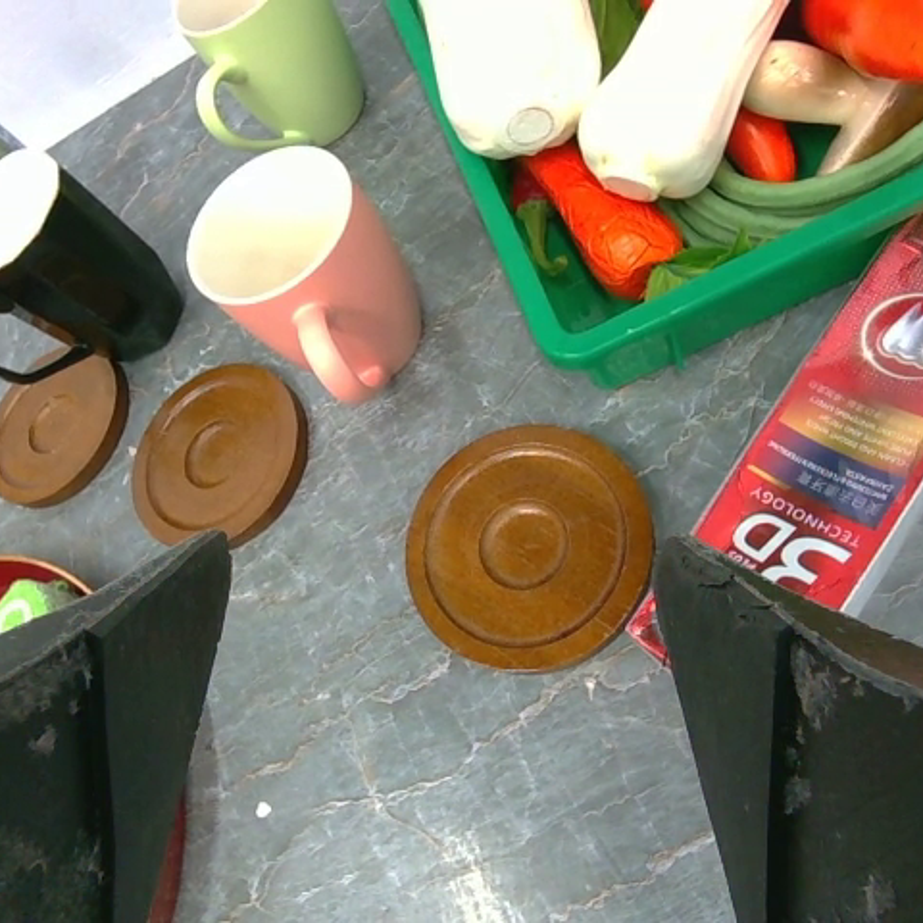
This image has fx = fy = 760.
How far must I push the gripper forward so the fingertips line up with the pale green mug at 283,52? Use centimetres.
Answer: 36 cm.
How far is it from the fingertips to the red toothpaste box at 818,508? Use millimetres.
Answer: 169 mm.
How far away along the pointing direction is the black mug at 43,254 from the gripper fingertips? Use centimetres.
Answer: 24 cm.
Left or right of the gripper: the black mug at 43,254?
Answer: Left.
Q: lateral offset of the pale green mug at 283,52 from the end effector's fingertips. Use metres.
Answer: 0.09 m to the left.
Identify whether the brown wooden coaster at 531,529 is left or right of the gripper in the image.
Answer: Right.
